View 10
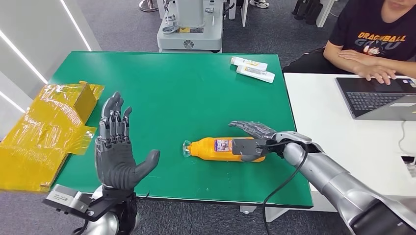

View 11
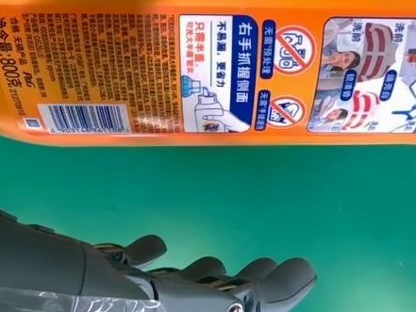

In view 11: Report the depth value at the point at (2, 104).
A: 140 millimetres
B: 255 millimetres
A
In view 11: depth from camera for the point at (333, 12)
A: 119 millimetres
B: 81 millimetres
A
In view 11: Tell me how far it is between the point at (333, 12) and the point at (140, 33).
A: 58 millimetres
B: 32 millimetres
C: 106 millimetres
A
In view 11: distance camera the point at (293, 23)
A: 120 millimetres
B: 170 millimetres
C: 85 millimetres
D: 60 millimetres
A
